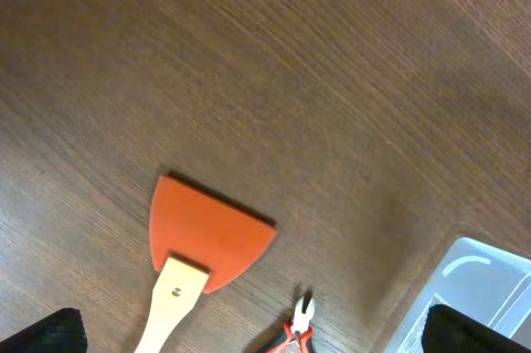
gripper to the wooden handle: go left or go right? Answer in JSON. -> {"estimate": "left"}
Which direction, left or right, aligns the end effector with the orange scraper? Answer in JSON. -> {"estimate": "left"}
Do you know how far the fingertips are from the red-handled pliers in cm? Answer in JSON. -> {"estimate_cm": 21.1}
